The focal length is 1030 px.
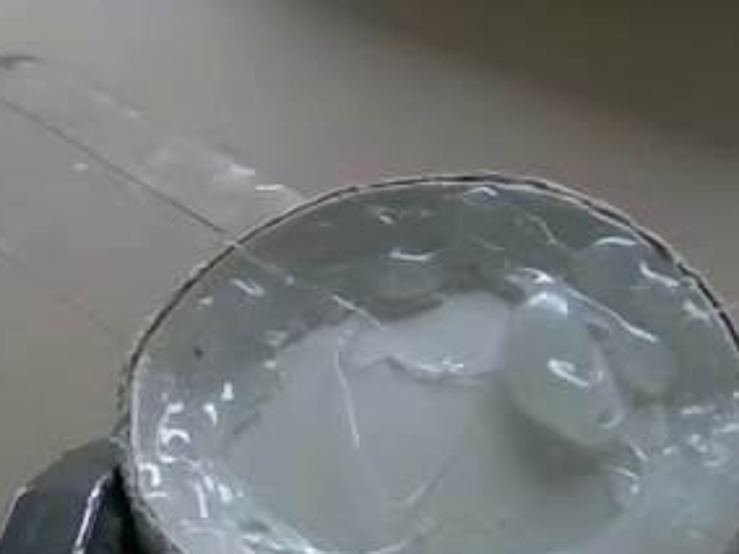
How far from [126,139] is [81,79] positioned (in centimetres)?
3.6

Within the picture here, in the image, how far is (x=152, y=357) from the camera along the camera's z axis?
0.090 metres

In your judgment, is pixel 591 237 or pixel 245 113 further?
pixel 245 113

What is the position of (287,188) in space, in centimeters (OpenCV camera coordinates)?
(-1.9, -2.0, 23.6)

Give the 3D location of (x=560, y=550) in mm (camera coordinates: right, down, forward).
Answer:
(14, 20, 74)

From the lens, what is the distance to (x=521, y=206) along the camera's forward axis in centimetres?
9.7

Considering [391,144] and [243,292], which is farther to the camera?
[391,144]

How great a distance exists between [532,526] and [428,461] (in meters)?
0.010

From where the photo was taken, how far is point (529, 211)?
9.6cm

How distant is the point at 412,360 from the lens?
0.292 feet

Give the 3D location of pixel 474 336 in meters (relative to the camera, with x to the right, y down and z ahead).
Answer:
(0.009, 0.005, 0.090)

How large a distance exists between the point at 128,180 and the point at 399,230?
0.517 feet

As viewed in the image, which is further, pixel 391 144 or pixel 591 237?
pixel 391 144

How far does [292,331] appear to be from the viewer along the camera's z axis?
92 millimetres

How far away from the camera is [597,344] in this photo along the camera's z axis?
87 millimetres

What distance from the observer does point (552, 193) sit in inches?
3.80

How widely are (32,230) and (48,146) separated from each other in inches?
1.35

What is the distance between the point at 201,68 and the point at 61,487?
0.212 metres

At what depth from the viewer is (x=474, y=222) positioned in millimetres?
96

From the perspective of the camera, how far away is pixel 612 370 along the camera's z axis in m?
0.085
